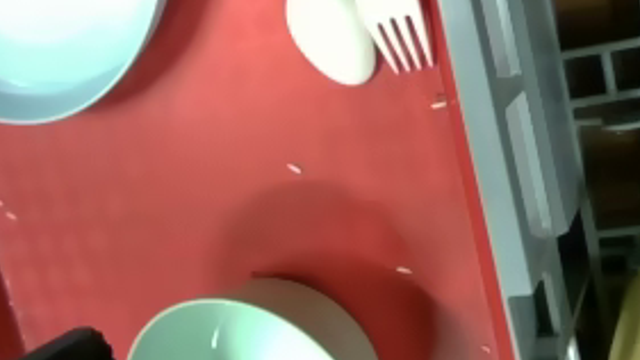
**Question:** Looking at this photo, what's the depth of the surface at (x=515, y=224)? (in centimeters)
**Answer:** Approx. 20.0 centimeters.

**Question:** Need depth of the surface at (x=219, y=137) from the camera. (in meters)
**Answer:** Approx. 0.353 meters.

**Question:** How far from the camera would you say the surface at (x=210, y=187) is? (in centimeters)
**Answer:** Approx. 36.4 centimeters.

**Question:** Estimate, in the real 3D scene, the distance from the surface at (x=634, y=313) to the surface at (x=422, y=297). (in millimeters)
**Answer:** Approx. 110 millimeters.

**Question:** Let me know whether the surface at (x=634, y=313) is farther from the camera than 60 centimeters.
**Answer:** No.

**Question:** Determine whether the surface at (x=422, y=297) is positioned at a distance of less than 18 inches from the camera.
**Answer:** Yes.

